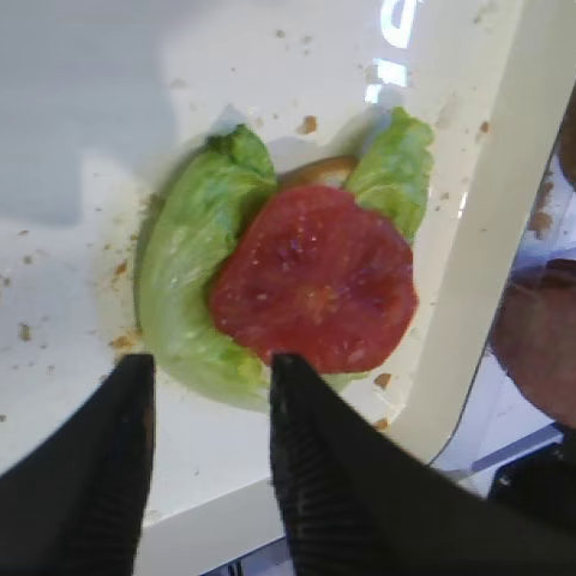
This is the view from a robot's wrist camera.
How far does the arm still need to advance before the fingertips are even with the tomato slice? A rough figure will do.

~3 inches.

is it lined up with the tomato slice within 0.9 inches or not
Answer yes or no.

No.

